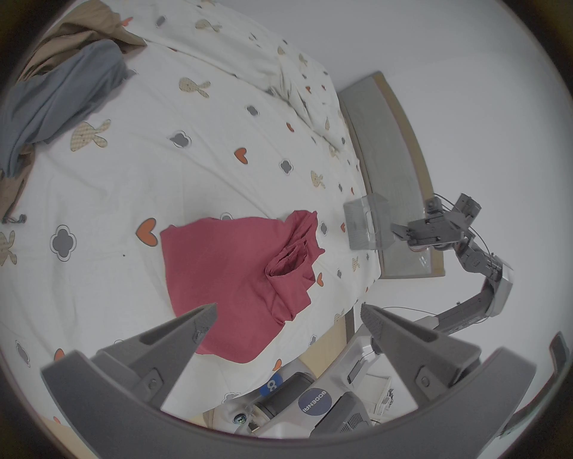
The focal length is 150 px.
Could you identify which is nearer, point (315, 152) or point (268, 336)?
point (268, 336)

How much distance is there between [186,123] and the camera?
0.787 ft

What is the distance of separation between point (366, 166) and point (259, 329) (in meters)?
1.104

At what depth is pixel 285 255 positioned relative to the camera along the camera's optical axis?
10.77 inches

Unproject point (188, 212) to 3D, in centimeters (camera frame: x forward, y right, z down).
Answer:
(23.7, -16.8, -3.2)

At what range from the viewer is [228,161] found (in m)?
0.302

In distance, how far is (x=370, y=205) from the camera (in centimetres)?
57.7

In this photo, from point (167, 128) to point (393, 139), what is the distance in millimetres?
1142

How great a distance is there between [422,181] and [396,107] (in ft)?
1.861

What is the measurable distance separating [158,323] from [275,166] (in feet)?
1.375

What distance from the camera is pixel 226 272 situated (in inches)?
7.56

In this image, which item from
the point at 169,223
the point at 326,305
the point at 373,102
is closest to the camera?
the point at 169,223

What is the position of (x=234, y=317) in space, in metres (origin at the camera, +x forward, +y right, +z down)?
(0.190, -0.072, 0.120)

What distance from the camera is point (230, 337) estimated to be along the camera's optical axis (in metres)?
0.183

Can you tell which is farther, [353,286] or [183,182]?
[353,286]

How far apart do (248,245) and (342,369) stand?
0.471m

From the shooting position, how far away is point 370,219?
0.576 metres

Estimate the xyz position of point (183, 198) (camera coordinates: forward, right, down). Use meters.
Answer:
(0.233, -0.178, -0.054)

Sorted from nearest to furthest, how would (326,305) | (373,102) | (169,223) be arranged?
(169,223)
(326,305)
(373,102)

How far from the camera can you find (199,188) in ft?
0.839

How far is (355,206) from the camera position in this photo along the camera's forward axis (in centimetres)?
62.5

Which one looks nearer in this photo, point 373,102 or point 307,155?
point 307,155

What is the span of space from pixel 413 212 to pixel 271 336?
98.7cm
